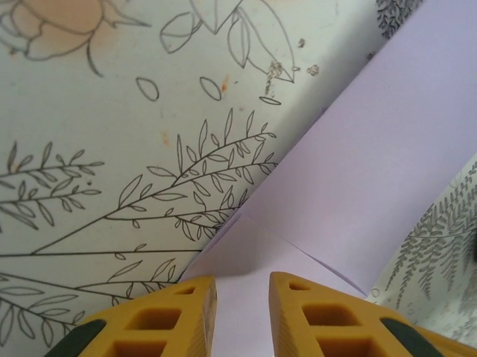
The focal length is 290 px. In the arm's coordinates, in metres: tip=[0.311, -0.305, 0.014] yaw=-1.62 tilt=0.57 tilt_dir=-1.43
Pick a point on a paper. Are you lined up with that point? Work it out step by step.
Paper: at (242, 260)
Going straight down, the gripper lands at: (234, 280)
Gap right in the image ≈ 0.003 m
Gap up in the image ≈ 0.006 m
Image right, in the arm's axes = (cos(yaw), sin(yaw)) = (cos(-1.62), sin(-1.62)) = (-0.049, -0.999)
Image up, in the arm's axes = (-sin(yaw), cos(yaw)) = (0.999, -0.049)
Move = gap right * image right + gap up * image up = 0.003 * (-0.049, -0.999) + 0.006 * (0.999, -0.049) = (0.006, -0.003) m
New position = tip + move = (0.311, -0.305) + (0.006, -0.003) = (0.317, -0.308) m
Length of the move = sqrt(0.006^2 + (-0.003)^2) = 0.007 m
Lined up (within 0.02 m)? 0.007 < 0.02, so yes
